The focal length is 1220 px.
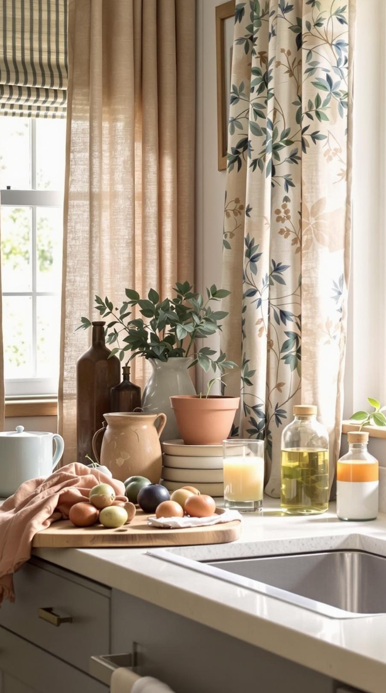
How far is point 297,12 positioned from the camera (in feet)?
8.80

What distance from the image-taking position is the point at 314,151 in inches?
104

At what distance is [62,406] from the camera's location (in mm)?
3169

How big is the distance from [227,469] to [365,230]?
2.22 ft

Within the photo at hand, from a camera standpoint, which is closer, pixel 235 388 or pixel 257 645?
pixel 257 645

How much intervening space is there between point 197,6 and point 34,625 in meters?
1.81

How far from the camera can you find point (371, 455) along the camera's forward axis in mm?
2538

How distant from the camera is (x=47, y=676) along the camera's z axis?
226 cm

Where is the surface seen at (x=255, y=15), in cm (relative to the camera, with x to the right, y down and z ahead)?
(14, -76, 281)

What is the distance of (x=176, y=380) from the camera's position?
2.88 metres

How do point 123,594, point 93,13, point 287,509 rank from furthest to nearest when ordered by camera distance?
point 93,13 → point 287,509 → point 123,594

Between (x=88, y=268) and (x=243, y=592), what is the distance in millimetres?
1533

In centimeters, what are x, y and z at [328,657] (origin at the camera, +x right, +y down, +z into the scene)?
(17, 38, 150)

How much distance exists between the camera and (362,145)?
278 cm

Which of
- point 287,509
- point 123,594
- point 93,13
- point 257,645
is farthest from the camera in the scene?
point 93,13

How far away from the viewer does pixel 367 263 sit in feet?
9.20

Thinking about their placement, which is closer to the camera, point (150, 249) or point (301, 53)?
point (301, 53)

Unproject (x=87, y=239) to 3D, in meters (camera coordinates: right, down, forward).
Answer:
(-0.27, -0.28, 3.19)

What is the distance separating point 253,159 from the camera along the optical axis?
110 inches

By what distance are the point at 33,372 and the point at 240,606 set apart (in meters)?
1.76

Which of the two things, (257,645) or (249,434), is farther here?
(249,434)

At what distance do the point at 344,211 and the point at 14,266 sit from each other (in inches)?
42.3

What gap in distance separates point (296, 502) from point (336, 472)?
0.11m
